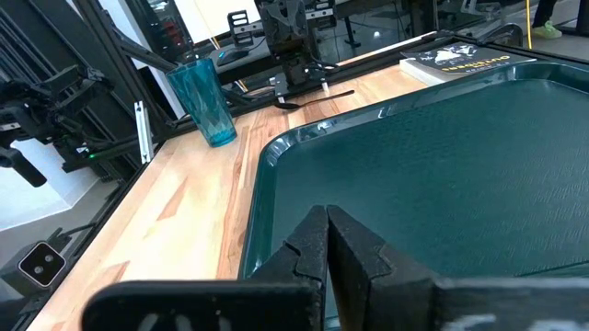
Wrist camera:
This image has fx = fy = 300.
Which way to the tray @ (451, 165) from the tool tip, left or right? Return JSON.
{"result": "right"}
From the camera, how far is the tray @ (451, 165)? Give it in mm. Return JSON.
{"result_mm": 334}
